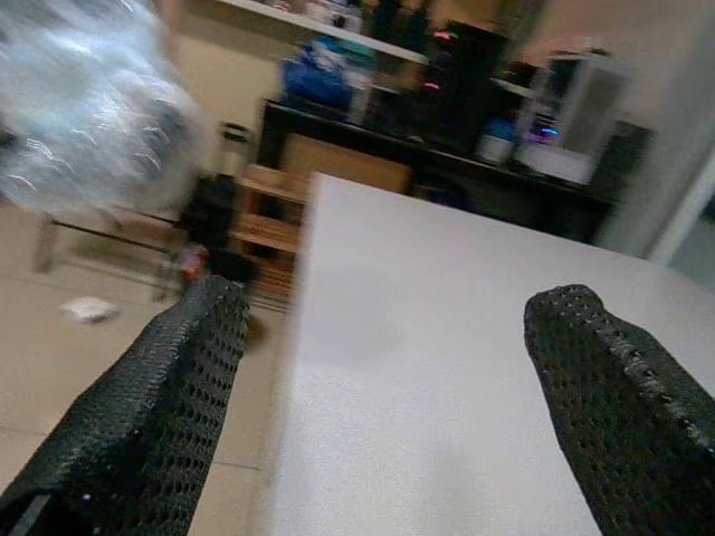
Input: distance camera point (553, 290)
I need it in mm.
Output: 98 mm
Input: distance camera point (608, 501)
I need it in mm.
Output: 73 mm
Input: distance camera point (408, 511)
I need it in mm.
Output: 224 mm
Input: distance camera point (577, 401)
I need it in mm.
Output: 83 mm
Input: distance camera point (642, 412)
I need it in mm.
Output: 65 mm
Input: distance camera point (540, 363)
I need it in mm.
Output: 98 mm
